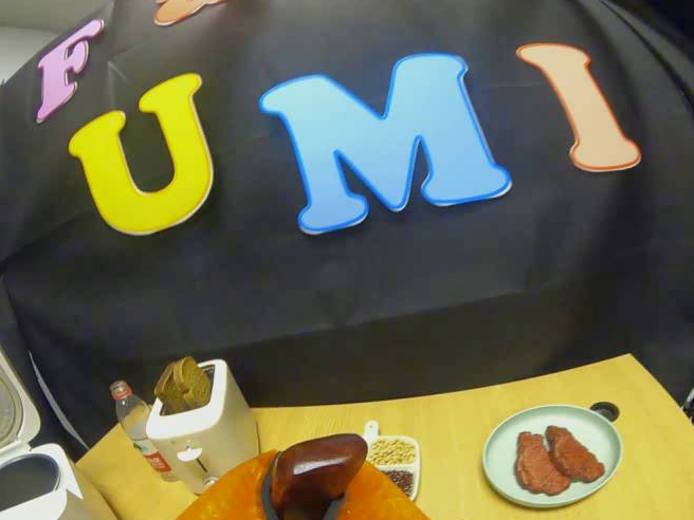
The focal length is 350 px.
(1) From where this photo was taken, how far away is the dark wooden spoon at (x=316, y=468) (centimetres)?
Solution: Depth: 7.8 cm.
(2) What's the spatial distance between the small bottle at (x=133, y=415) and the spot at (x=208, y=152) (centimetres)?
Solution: About 50.0 cm apart.
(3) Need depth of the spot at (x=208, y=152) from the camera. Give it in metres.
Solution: It's roughly 0.523 m from the lens.
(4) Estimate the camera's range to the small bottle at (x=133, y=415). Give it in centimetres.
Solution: That's 37.3 cm.
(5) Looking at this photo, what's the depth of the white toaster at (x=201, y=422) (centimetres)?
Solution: 35.9 cm from the camera.
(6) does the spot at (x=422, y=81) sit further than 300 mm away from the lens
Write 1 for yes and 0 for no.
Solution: 1
